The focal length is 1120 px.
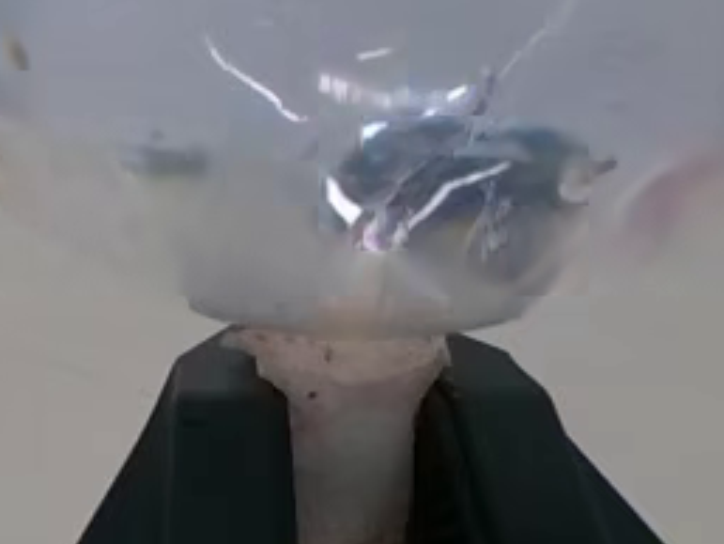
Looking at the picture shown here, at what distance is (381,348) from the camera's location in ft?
0.256

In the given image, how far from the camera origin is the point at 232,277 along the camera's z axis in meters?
0.070

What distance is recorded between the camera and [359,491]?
0.082 m

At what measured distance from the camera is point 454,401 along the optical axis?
0.079 metres

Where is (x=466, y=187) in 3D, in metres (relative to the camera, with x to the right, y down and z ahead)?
(0.006, -0.005, 0.069)

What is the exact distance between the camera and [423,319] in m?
0.070

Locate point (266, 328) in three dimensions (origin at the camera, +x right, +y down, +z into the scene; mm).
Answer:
(-7, 4, 79)

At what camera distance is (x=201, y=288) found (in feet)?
0.233

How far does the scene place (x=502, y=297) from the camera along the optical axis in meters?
0.073

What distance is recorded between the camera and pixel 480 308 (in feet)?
0.237

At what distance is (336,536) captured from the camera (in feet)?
0.273
